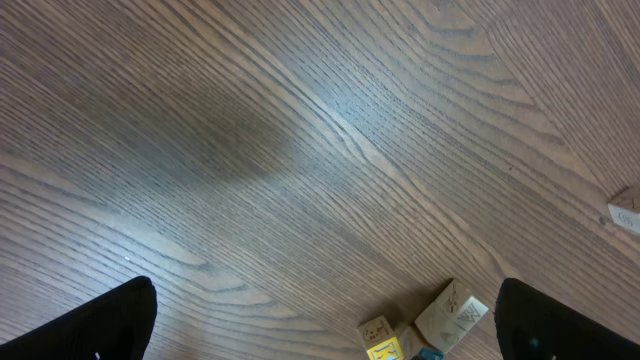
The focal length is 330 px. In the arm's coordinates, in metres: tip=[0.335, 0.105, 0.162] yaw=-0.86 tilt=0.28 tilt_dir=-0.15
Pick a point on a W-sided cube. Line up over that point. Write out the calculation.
W-sided cube: pixel (456, 310)
Going straight down, the gripper lands at: (274, 164)
Error right in the image ≈ 0.162 m
Error up in the image ≈ -0.138 m
Image right, in the arm's axes = (cos(yaw), sin(yaw)) = (cos(-0.86), sin(-0.86)) = (0.652, -0.758)
Image up, in the arm's axes = (-sin(yaw), cos(yaw)) = (0.758, 0.652)
Move = error right × image right + error up × image up = 0.162 × (0.652, -0.758) + (-0.138) × (0.758, 0.652) = (0.001, -0.213) m
Goal = tip + move = (0.335, 0.105) + (0.001, -0.213) = (0.336, -0.108) m
Distance to move = √(0.001² + (-0.213)²) = 0.213 m
Lined up already (within 0.02 m)? 0.213 ≥ 0.02, so no
